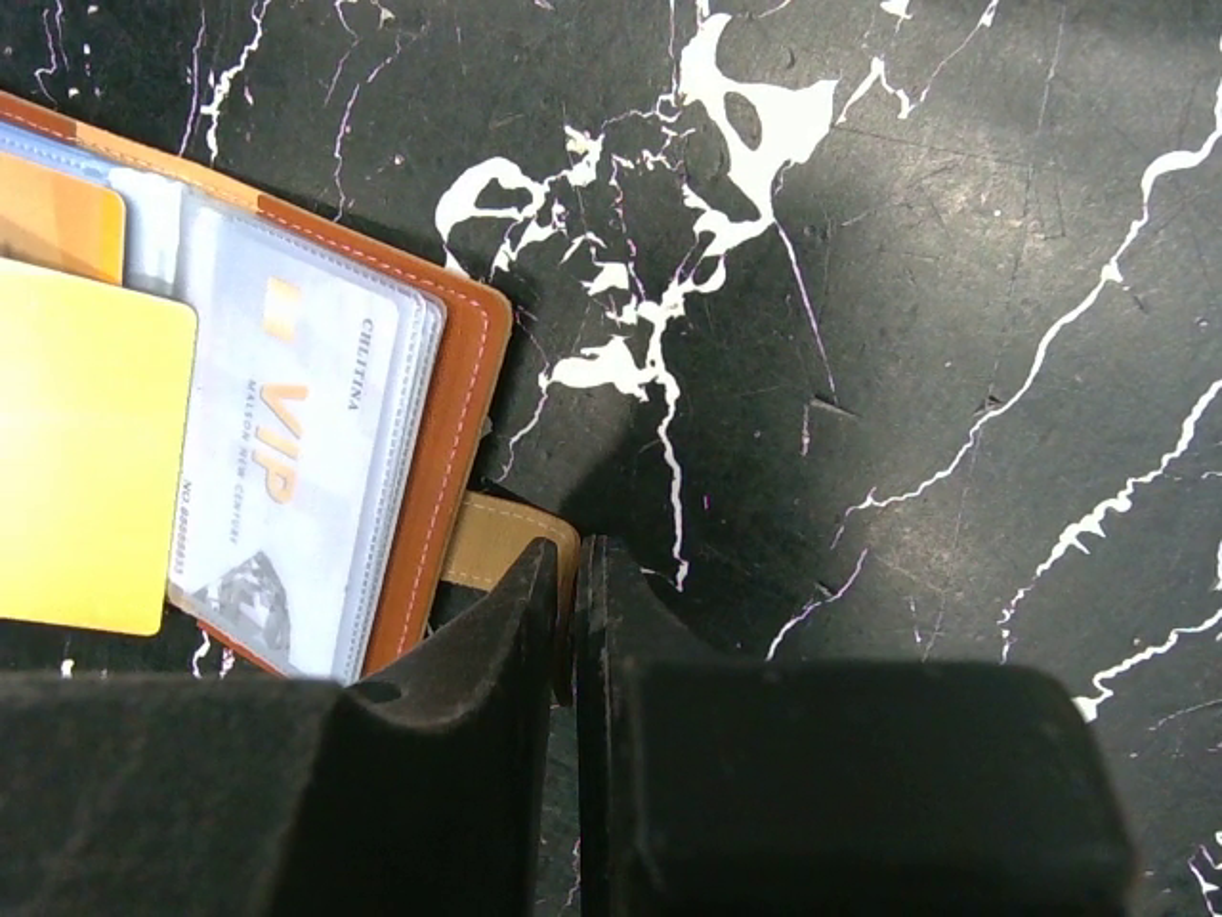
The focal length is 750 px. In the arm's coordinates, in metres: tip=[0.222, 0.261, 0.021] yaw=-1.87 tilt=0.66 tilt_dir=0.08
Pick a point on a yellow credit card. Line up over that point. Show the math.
Yellow credit card: pixel (96, 449)
Going straight down, the gripper lands at: (576, 544)
Offset right in the picture ≈ -0.107 m
Offset up in the picture ≈ 0.014 m
Picture right, in the arm's axes = (cos(yaw), sin(yaw)) = (cos(-1.87), sin(-1.87)) = (-0.295, -0.956)
Picture up, in the arm's axes = (-sin(yaw), cos(yaw)) = (0.956, -0.295)
Move = offset right × picture right + offset up × picture up = -0.107 × (-0.295, -0.956) + 0.014 × (0.956, -0.295) = (0.045, 0.098) m
New position = tip + move = (0.222, 0.261) + (0.045, 0.098) = (0.267, 0.359) m
Length of the move = √(0.045² + 0.098²) = 0.108 m
Lined up before the move (within 0.02 m)? 0.108 ≥ 0.02, so no
